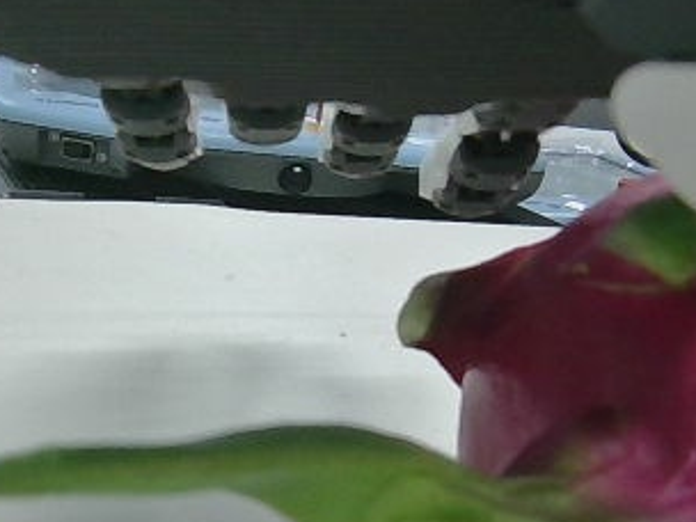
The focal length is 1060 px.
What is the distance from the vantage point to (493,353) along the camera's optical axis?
0.16m

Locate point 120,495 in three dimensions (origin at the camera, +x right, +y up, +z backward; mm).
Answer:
(-49, -50, -222)

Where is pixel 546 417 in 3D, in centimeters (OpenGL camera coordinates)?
(2.7, -2.2, -14.6)

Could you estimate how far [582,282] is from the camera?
0.15 m

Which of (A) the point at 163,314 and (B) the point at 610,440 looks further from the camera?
(A) the point at 163,314

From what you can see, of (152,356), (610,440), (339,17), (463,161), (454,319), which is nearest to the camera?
(339,17)

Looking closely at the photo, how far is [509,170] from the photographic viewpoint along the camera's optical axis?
193 millimetres

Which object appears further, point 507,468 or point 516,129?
point 516,129

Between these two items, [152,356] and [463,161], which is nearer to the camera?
[463,161]

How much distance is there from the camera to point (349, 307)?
36.8 centimetres

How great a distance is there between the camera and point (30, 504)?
0.714 ft

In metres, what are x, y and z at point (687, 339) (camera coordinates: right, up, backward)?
(0.043, -0.010, -0.137)

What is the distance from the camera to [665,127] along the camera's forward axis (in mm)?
89

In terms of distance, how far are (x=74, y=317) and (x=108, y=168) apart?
0.687ft

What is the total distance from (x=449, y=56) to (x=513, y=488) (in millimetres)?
65

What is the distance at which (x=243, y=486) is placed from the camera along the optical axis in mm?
152

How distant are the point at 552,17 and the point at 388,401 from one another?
0.721ft

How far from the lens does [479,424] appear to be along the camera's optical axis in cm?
16.0

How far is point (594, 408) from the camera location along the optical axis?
14.1 centimetres

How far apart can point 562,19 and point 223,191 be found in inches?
17.79

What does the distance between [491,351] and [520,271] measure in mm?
13

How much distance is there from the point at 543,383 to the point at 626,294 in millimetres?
17

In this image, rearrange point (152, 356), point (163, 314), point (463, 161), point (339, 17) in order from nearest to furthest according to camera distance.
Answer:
point (339, 17)
point (463, 161)
point (152, 356)
point (163, 314)
